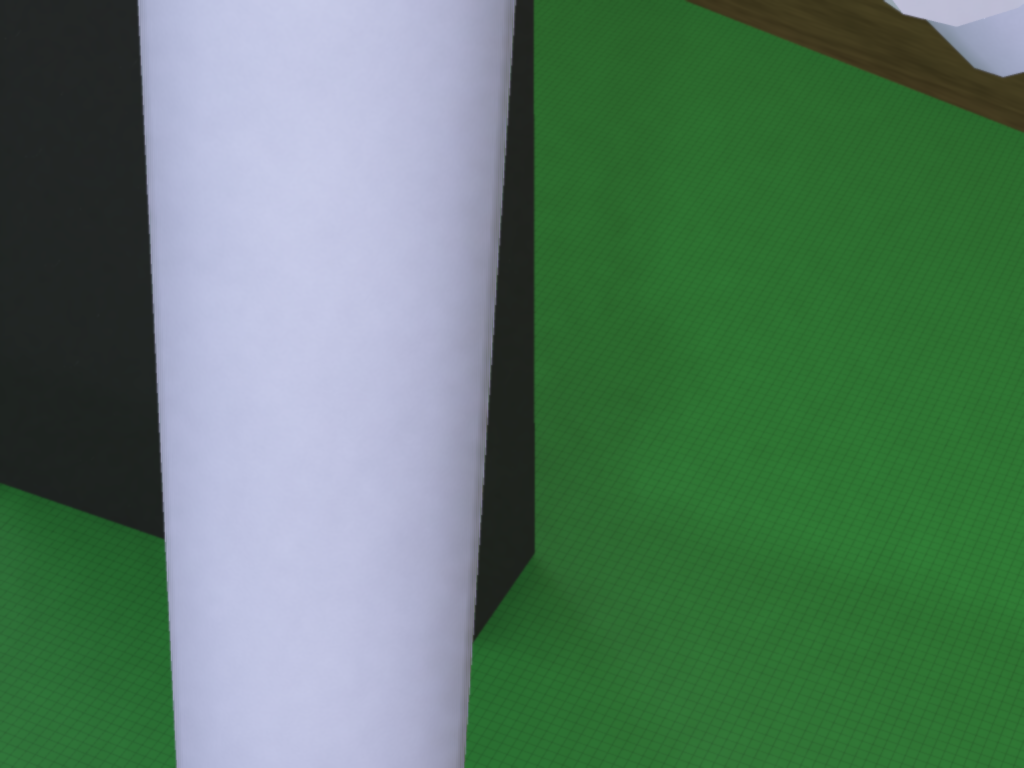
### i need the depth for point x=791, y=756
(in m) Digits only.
2.11

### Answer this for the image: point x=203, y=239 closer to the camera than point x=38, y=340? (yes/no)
yes

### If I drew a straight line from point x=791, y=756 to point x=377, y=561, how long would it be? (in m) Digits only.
1.78

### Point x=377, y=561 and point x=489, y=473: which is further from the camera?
point x=489, y=473

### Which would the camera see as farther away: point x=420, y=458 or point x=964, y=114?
point x=964, y=114

